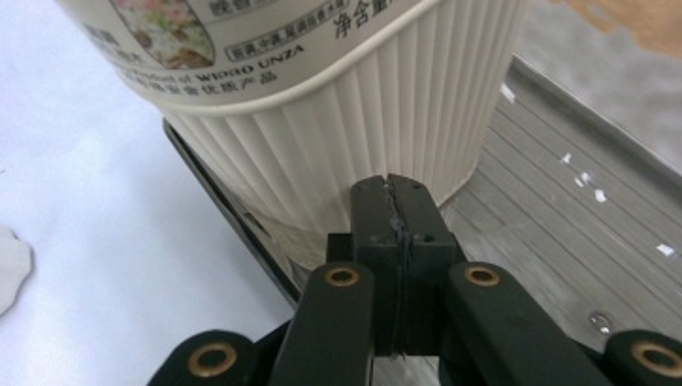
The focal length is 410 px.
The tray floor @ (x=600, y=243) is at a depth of 6.4 inches.
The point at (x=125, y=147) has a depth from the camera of 8.4 inches.
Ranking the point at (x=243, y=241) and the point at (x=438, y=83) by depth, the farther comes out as the point at (x=243, y=241).
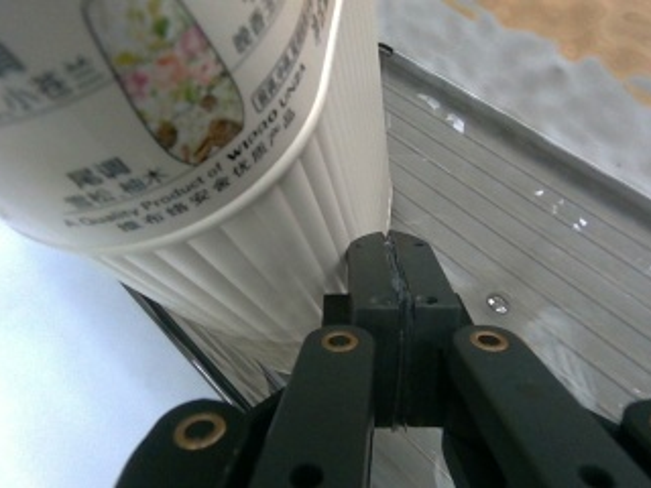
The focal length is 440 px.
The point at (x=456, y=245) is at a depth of 6.8 inches.
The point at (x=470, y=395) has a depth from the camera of 2.5 inches.
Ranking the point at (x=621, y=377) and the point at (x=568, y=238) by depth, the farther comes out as the point at (x=568, y=238).
